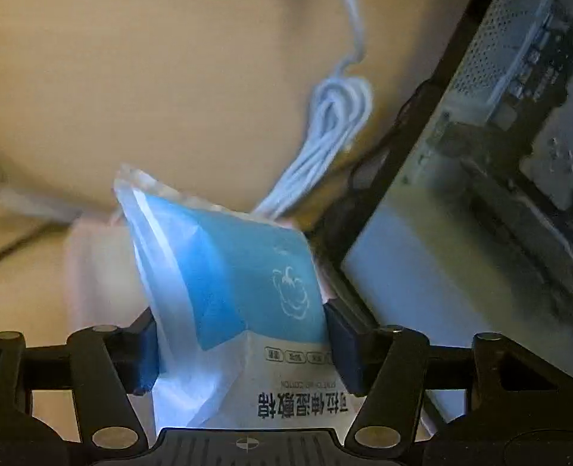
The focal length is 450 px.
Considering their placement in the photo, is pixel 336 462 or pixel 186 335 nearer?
pixel 336 462

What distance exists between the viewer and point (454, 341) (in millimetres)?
329

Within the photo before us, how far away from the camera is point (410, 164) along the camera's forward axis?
0.364 m

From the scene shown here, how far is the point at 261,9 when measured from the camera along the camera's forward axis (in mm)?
320

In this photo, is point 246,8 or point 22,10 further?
point 246,8

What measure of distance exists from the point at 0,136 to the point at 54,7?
0.108 meters

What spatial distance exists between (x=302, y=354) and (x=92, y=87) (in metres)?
0.267

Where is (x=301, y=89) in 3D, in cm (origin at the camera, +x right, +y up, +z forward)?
(1.4, 13.1, 39.3)

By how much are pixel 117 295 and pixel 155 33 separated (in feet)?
0.633

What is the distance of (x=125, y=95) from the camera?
31.5 cm

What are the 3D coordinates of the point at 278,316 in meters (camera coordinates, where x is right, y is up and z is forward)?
(-0.002, -0.024, 0.127)

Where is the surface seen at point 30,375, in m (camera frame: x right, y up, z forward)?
(-0.055, -0.032, 0.083)

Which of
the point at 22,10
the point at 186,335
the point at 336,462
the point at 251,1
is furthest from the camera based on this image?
the point at 251,1

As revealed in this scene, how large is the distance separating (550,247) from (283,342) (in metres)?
0.242

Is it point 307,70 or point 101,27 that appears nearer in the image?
point 101,27

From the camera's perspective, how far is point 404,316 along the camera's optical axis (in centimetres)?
37.2

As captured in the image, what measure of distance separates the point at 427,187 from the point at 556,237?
12.2cm

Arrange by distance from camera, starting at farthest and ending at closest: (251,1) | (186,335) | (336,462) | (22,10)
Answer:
(251,1) → (22,10) → (186,335) → (336,462)

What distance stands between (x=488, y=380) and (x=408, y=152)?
0.305 meters

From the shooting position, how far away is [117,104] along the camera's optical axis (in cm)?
31.8

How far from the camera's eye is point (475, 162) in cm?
32.7

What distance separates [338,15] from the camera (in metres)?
0.352

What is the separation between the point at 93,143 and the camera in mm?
330
